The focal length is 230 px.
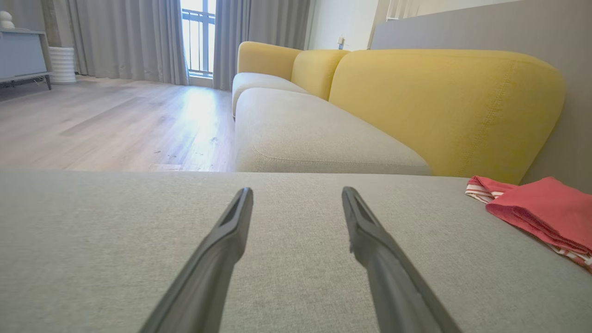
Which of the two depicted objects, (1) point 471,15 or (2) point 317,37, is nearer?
(1) point 471,15

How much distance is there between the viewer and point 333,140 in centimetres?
62.8

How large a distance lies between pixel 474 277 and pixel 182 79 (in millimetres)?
3788

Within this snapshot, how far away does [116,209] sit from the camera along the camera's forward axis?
0.226 m

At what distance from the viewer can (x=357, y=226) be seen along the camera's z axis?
8.0cm

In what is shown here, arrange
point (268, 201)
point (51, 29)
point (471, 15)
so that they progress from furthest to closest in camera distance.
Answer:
point (51, 29) > point (471, 15) > point (268, 201)

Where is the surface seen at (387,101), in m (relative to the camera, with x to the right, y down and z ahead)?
(0.391, -0.321, 0.961)

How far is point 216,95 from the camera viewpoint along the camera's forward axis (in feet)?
9.548

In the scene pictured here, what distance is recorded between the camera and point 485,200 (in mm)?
369

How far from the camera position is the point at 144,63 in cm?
300.1

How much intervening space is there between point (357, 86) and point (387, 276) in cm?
129.5

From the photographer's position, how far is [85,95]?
203.2 centimetres

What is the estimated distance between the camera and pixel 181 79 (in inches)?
125.56

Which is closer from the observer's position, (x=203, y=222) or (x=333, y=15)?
(x=203, y=222)

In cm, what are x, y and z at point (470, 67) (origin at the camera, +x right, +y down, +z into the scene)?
(50.2, -31.5, 63.1)

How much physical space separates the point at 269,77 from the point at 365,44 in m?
0.882

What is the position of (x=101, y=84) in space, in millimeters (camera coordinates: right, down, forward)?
(-2267, -1075, 2540)

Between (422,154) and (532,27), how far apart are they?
1.838 feet

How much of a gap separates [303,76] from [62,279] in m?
2.221

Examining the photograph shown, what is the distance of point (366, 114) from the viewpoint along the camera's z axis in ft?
3.637

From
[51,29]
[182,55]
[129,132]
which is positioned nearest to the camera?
[129,132]

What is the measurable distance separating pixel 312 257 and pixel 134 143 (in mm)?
1424
